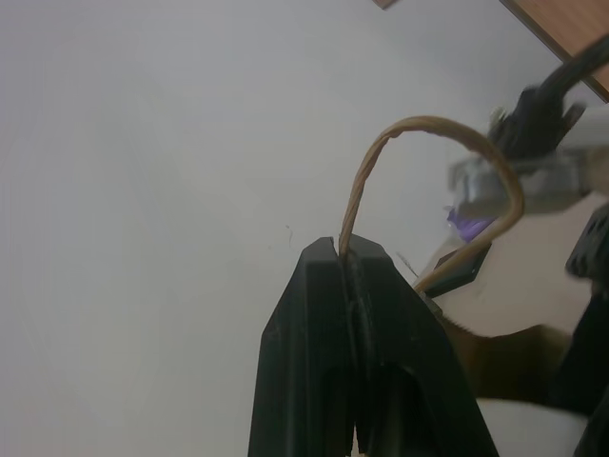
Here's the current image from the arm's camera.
Check whether the distance from the camera to the surface at [363, 244] is below 6.5 centimetres. Return JSON.
=> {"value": false}
Depth to the surface at [371, 255], please. Measure in cm. Return JSON.
=> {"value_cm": 7.9}
What's the z-distance of the surface at [371, 330] from the camera, in cm? Return JSON.
=> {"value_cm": 6.3}
What's the 3D distance the surface at [442, 345] to the surface at [345, 313], in cm? Return JSON.
=> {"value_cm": 1.7}
what is distance of the surface at [345, 313] to the camera
Measure in cm. Return JSON.
=> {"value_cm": 6.7}
how far away is the surface at [338, 307] from the camera in this shot
Measure in cm. Return JSON.
=> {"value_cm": 6.8}
In this picture, how far from the camera is the surface at [367, 284], in cm? Return JSON.
=> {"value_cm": 7.1}
